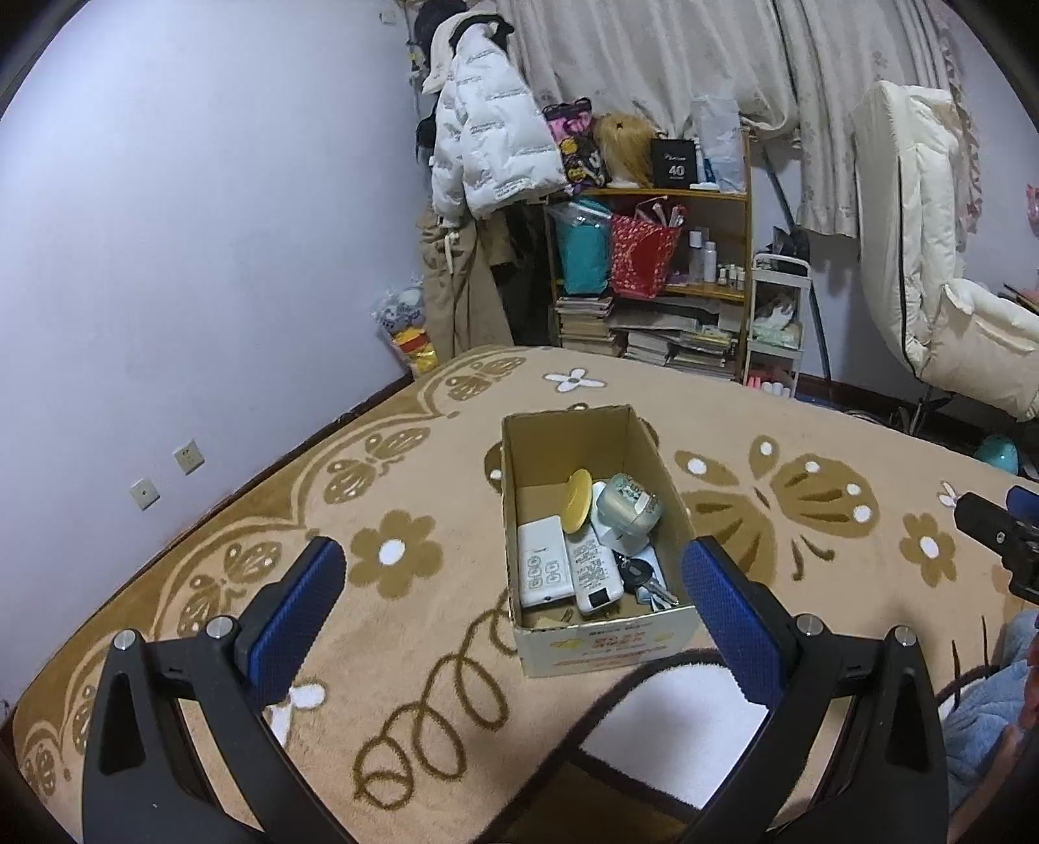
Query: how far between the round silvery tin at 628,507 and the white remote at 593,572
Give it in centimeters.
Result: 6.5 centimeters
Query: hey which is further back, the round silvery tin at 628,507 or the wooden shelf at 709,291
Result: the wooden shelf
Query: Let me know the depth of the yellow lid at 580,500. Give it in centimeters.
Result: 36.6 centimeters
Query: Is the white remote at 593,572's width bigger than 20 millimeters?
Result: yes
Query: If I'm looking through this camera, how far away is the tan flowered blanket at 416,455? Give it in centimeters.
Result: 57.2 centimeters
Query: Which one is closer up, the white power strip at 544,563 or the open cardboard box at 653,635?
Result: the open cardboard box
